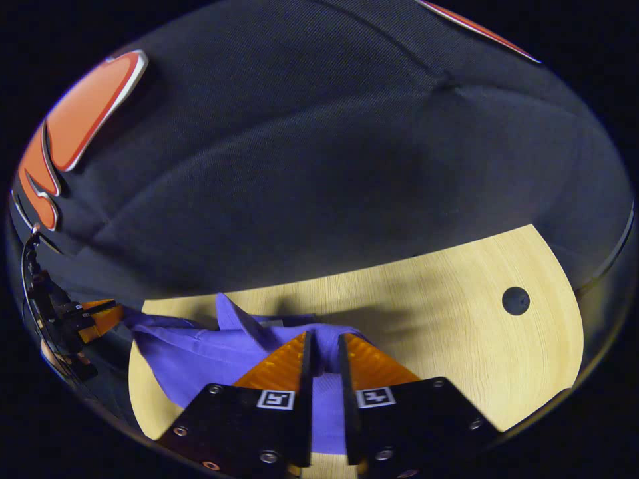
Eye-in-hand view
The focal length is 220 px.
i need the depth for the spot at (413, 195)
about 0.200 m
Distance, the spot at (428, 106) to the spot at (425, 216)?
about 0.153 m
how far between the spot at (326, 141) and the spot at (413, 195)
about 0.112 m
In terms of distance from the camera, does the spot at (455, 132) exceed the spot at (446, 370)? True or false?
false
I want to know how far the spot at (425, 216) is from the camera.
about 0.233 m
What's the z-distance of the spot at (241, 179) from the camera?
about 0.162 m
